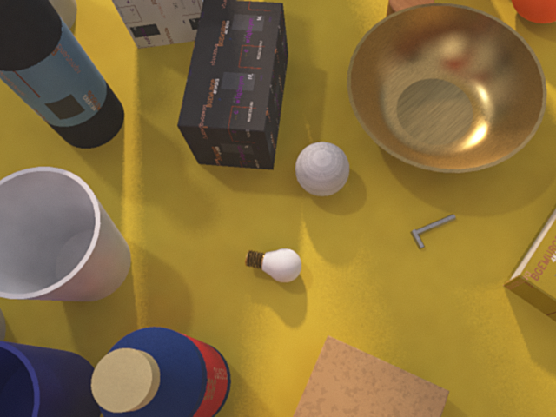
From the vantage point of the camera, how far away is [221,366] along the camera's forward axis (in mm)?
354

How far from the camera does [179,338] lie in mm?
296

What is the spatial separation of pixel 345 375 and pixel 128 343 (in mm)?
143

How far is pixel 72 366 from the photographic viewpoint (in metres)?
0.358

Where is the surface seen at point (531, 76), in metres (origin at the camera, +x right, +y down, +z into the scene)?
(0.208, -0.108, 0.399)

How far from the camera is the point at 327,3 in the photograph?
49.0cm

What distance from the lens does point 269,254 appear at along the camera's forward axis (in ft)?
1.270

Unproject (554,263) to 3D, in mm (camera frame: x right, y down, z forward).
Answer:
(200, 40, 351)

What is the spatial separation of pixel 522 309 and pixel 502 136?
0.140m

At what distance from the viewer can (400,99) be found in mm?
442

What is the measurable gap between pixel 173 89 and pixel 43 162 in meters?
0.130

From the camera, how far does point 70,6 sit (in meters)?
0.498

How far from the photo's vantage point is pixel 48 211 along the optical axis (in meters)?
0.388

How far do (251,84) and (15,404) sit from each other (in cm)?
29.5

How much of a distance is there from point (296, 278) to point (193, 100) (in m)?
0.159

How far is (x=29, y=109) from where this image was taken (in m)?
0.475

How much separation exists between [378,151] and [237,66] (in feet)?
0.456

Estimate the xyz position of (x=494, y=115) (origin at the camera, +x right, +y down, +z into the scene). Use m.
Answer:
(0.187, -0.081, 0.422)
